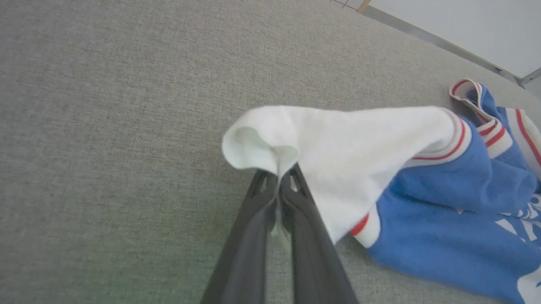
Input: Distance from camera: which is greater, the point at [500, 230] or the point at [119, 195]?
[A] the point at [119, 195]
[B] the point at [500, 230]
Output: B
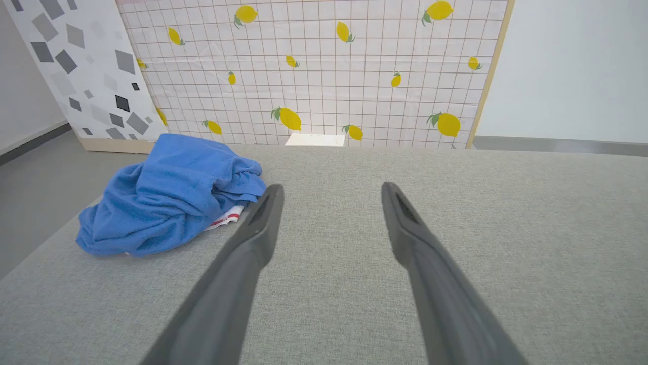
Input: Distance from camera: which is greater, the point at [97, 147] or the point at [422, 156]?
[A] the point at [422, 156]
[B] the point at [97, 147]
Output: B
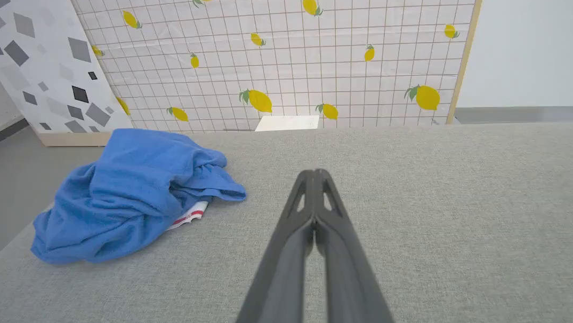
Input: Distance from camera: which is greater, the point at [173, 54] or the point at [567, 173]?
[A] the point at [567, 173]
[B] the point at [173, 54]
Output: B
